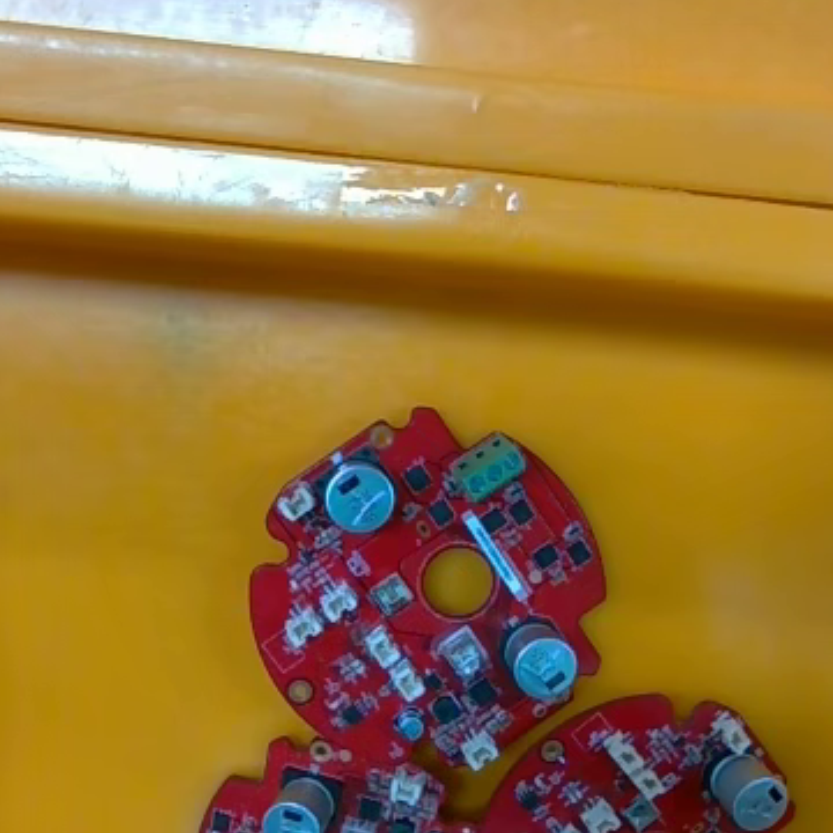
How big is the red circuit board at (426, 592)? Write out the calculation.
Physical span ≈ 9.1 cm
Edge pixels: (290, 699), (563, 485)
Span in the image = √((563 - 290)² + (699 - 485)²) = 347 px
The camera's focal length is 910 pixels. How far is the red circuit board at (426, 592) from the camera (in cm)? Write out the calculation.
Depth = focal length · physical span / span in the image = 910 · 9.1 / 347 = 23.9 cm
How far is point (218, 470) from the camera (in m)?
0.236
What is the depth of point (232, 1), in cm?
20.6
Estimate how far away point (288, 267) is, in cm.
21.4
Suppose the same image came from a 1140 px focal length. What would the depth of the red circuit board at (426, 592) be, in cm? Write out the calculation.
Depth = focal length · physical span / span in the image = 1140 · 9.1 / 347 = 29.9 cm
